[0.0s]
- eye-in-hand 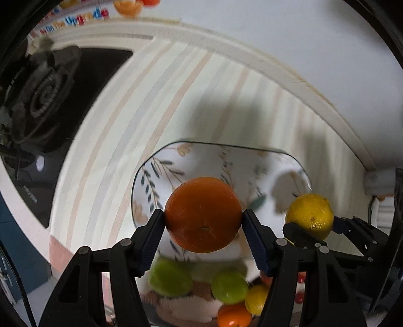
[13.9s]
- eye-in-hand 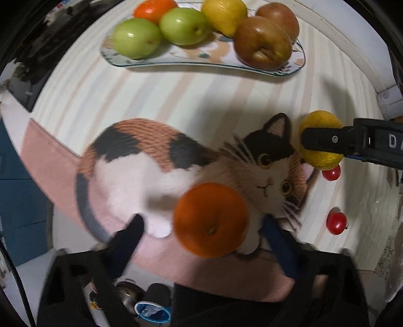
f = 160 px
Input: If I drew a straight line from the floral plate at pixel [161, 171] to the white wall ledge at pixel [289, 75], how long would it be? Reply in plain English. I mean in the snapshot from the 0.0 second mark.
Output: My estimate is 286mm.
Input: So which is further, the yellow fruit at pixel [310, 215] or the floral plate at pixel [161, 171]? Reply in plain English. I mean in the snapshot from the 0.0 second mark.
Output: The floral plate sits farther back.
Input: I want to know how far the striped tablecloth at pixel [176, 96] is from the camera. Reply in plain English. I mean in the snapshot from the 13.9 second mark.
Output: The striped tablecloth at pixel [176, 96] sits about 149mm away.
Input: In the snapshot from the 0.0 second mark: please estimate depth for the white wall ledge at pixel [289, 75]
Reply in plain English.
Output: Around 218mm.
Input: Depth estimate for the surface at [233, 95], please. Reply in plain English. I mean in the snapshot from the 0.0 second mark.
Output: I'd estimate 238mm.
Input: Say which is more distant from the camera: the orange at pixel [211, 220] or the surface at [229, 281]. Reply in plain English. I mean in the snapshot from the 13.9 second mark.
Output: The surface at [229, 281] is deeper.
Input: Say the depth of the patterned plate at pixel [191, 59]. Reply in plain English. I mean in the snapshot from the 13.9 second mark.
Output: The depth is 140mm.
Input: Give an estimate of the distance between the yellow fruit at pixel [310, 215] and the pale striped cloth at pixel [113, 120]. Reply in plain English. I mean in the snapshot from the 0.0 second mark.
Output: Around 290mm, point to point.
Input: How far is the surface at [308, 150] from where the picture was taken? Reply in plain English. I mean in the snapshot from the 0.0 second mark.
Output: Estimated at 249mm.
